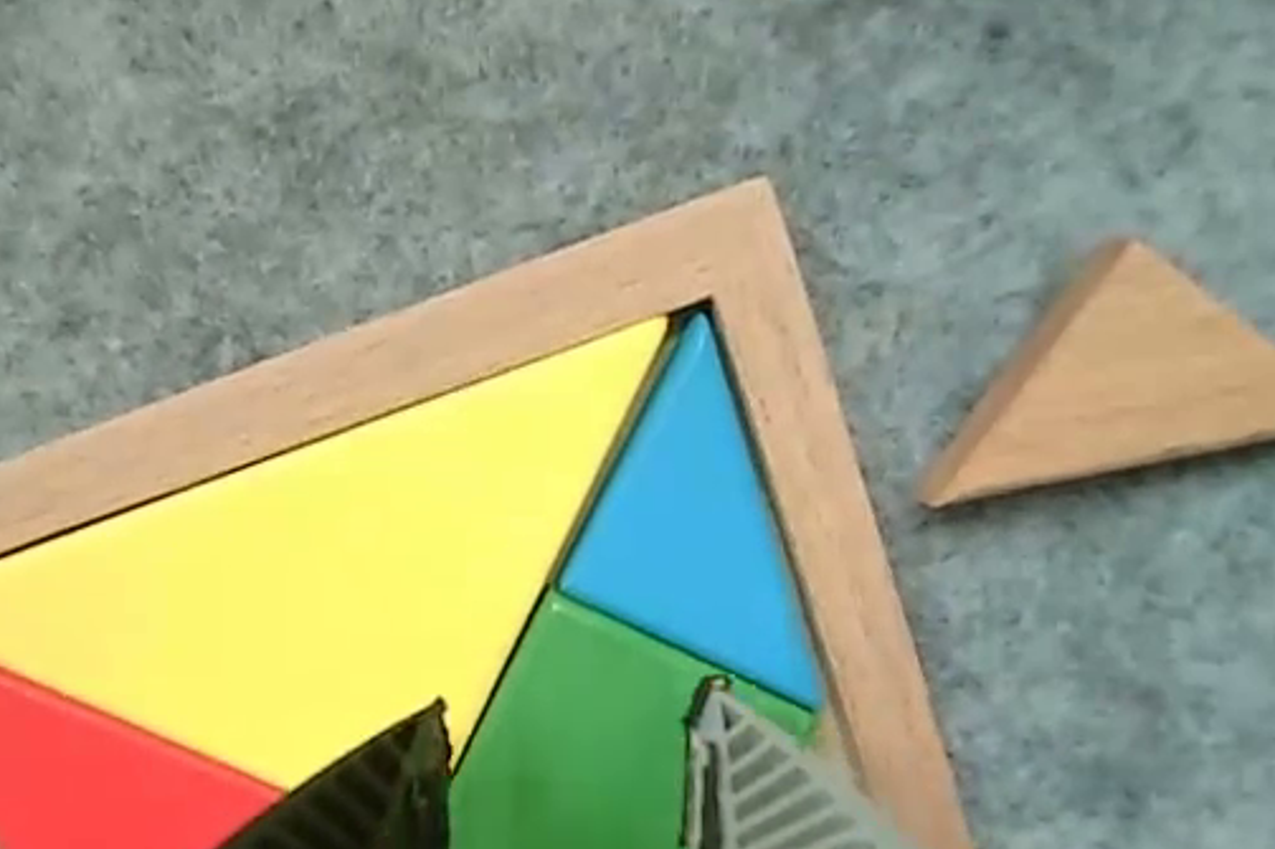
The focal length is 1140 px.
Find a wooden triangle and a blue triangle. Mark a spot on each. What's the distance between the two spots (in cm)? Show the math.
Wooden triangle: at (1139, 371), depth ≈ 12.3 cm
Blue triangle: at (678, 553), depth ≈ 12.9 cm
Offset in the image plane ≈ 5.2 cm
Depth offset = 12.9 - 12.3 = 0.6 cm
Total distance = √(offset in the image plane² + depth offset²) = √(5.2² + 0.6²) = 5.2 cm
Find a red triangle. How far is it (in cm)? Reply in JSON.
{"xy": [97, 812], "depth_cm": 13.7}
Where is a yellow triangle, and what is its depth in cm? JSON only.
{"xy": [262, 617], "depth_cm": 13.2}
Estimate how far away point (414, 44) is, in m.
0.13
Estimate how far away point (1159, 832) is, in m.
0.14
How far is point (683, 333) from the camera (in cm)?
12.5
